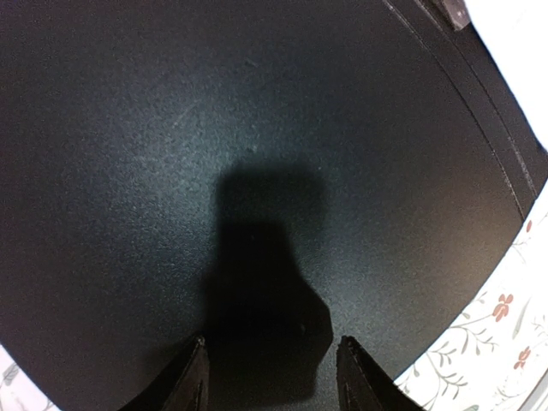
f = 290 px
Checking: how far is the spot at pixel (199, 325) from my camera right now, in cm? 9.5 cm.
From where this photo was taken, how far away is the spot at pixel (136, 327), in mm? 92 mm.
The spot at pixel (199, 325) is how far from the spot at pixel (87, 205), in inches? 2.3 in.
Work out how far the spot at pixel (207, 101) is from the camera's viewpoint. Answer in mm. 94 mm.
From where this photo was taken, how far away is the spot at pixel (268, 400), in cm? 9.9 cm.
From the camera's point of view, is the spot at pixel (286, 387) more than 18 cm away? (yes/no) No.
